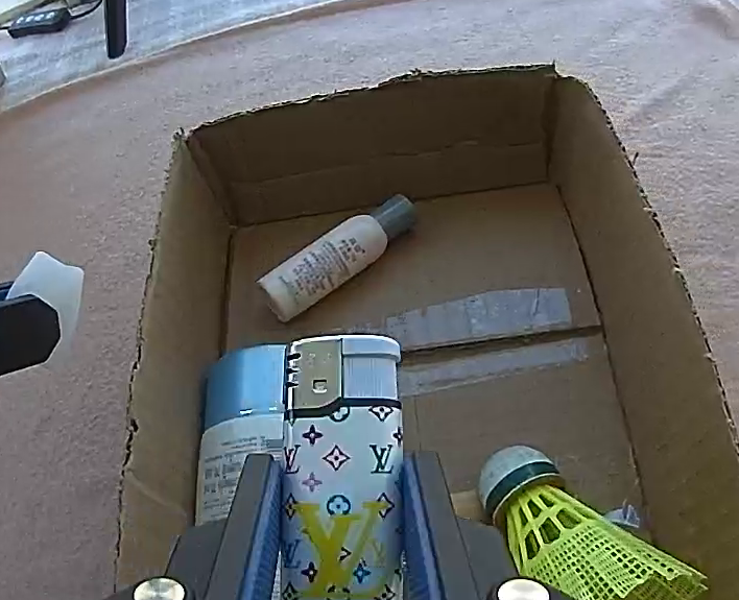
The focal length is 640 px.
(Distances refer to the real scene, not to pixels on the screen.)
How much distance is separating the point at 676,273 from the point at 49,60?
480mm

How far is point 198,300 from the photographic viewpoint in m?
0.250

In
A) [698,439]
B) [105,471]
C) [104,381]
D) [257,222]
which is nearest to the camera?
[698,439]

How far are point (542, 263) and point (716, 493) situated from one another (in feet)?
0.419

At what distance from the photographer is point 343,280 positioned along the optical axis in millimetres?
262

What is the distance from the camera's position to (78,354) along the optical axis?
280mm

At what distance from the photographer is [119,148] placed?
36.0cm

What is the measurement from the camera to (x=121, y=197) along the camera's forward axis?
13.20 inches

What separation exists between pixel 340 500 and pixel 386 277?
16.6 centimetres

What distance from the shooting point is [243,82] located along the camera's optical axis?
375 millimetres

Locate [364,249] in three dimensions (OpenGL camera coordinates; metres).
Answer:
(-0.002, 0.020, -0.260)

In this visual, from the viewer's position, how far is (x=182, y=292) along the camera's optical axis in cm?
23.5

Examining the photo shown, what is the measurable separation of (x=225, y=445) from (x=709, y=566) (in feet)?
0.519

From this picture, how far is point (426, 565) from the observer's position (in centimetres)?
8.6

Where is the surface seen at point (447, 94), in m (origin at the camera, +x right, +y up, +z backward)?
(0.032, 0.084, -0.253)

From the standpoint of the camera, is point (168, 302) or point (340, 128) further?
point (340, 128)

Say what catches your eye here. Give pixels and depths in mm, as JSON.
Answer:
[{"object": "cardboard box", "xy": [618, 279], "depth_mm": 227}]

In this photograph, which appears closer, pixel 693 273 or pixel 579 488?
pixel 579 488
